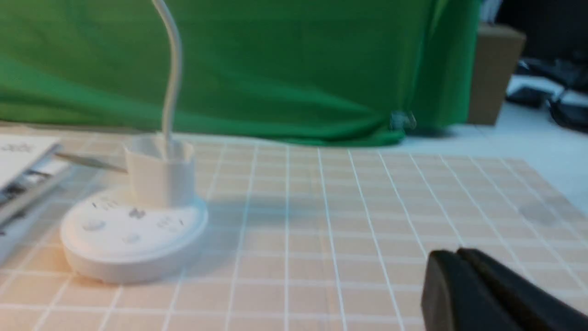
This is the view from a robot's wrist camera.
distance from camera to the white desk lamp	0.39 m
